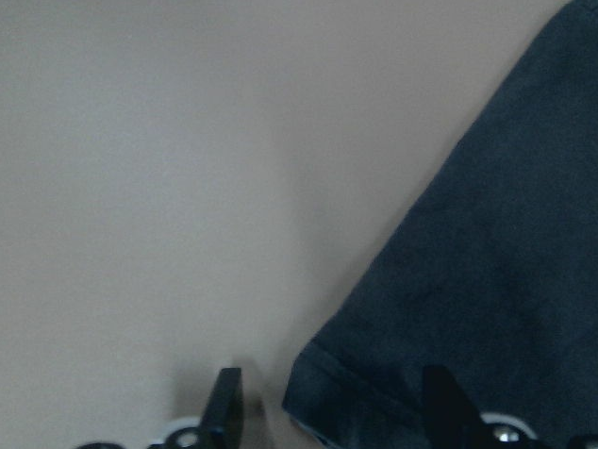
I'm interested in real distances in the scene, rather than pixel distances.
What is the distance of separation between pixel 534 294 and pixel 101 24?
0.714ft

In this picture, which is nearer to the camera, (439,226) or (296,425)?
(296,425)

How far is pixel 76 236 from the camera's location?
16.1cm

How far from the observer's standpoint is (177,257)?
16.3 centimetres

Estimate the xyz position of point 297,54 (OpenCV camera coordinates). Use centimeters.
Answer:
(-0.1, -7.6, 19.6)

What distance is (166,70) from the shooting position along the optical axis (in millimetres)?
188

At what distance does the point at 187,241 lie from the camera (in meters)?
0.165

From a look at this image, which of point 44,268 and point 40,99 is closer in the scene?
point 44,268

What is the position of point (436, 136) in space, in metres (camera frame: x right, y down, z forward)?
(0.058, -0.037, 0.186)

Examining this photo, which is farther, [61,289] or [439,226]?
[439,226]

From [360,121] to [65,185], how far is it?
0.389 ft

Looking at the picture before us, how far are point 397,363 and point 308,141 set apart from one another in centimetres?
9.3

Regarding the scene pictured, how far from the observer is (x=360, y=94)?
0.621ft

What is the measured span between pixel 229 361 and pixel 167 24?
0.149m

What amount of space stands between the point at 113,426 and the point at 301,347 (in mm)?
70

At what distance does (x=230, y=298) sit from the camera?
0.531ft

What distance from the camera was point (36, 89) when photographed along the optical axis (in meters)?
0.180

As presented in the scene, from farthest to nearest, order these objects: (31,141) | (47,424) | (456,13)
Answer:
(456,13) → (31,141) → (47,424)

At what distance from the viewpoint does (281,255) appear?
166 millimetres

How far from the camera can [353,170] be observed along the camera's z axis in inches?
6.91

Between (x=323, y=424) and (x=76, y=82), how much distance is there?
0.167 m

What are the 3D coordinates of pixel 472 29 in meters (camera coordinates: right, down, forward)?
(0.082, -0.093, 0.209)

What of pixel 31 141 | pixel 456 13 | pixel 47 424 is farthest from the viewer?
pixel 456 13
